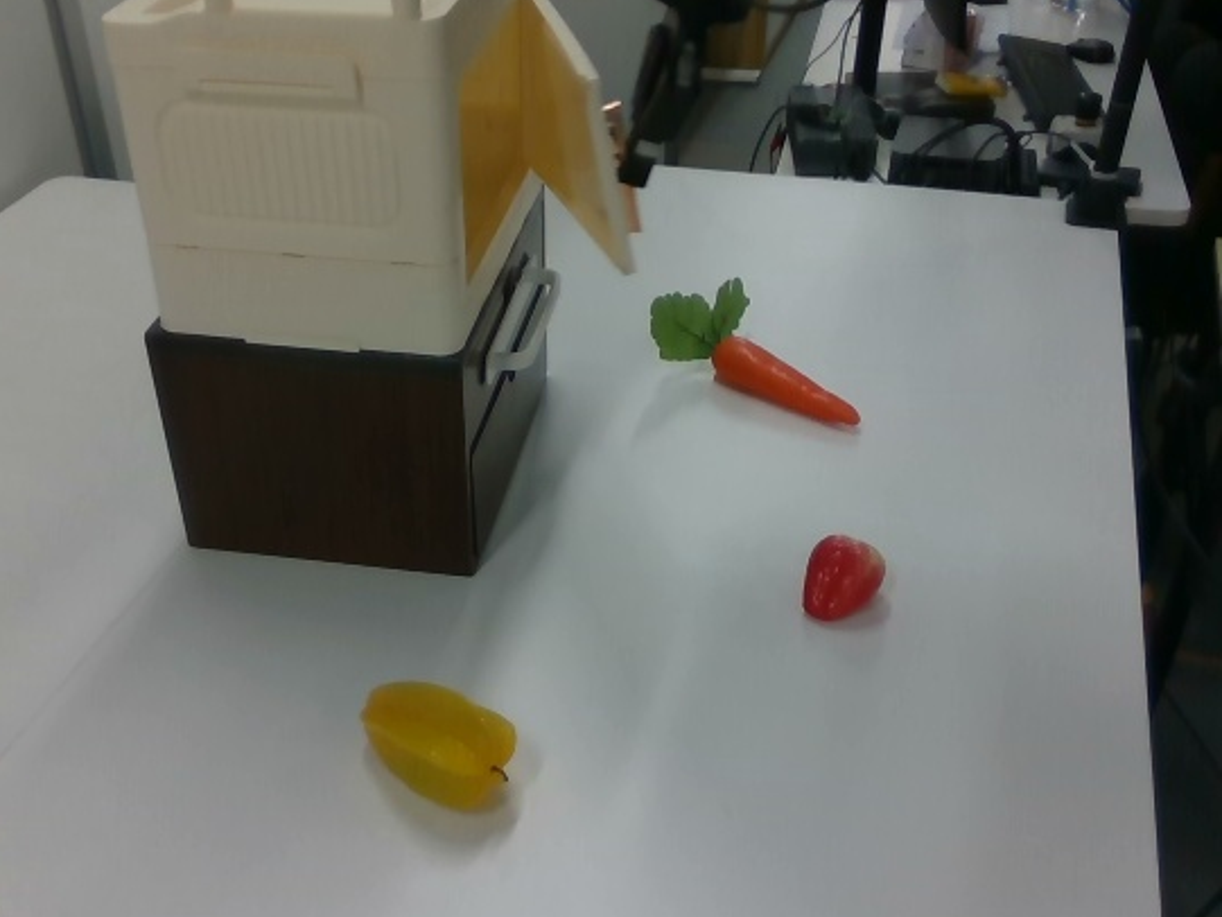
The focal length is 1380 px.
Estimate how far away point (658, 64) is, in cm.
96.4
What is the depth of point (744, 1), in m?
0.932
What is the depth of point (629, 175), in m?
1.011
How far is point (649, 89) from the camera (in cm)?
97.3
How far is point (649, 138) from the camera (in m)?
0.993
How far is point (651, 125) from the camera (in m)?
0.971
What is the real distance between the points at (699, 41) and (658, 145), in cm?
8.3
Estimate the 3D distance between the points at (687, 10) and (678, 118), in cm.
7.1
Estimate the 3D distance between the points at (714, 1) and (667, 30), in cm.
5.7
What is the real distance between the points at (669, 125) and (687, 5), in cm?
8.2
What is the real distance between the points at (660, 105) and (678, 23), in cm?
5.5
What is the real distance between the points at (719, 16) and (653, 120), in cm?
8.1
